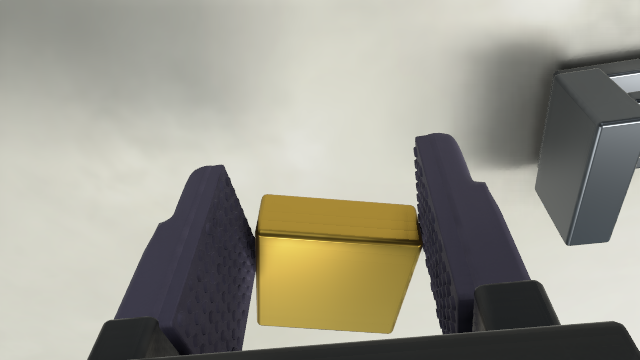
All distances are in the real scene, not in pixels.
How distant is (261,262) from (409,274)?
46 mm

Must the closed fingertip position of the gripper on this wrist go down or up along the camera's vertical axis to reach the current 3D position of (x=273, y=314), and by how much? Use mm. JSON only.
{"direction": "down", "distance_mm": 41}

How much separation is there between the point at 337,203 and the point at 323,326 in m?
0.049

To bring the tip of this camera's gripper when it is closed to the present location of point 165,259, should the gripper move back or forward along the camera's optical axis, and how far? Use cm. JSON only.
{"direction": "back", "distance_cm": 3.6}

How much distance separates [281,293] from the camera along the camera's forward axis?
14.1 cm

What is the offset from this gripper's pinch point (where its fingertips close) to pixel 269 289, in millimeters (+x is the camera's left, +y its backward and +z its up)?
(19, -9, -30)

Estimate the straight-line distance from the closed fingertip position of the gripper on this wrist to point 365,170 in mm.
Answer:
122

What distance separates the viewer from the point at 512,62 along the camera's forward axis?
0.677 ft

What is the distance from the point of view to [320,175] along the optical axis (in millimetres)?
253

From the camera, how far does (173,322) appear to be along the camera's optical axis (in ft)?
0.276

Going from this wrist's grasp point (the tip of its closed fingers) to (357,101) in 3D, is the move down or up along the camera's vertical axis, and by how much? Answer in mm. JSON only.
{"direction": "up", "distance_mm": 46}

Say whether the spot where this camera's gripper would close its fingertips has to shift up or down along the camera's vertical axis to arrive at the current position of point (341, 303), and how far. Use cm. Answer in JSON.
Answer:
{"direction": "down", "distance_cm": 3.6}

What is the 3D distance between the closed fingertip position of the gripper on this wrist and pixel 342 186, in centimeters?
12.8

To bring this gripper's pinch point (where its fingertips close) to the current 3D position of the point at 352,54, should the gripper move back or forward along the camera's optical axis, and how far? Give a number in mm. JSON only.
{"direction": "forward", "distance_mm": 74}

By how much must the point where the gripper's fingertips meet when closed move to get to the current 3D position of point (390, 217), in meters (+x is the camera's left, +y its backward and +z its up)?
(-0.019, -0.001, -0.006)

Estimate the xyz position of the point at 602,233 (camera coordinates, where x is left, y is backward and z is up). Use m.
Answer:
(-0.130, -0.197, -0.025)

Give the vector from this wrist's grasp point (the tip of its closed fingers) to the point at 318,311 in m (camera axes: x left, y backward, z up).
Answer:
(0.003, -0.016, -0.039)

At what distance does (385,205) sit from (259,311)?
5.8cm

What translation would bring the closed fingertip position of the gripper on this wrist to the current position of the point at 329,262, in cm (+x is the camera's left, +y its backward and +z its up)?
(0.0, 0.0, -1.9)

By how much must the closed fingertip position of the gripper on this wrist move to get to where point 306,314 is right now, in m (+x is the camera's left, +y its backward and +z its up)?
(0.007, -0.018, -0.041)
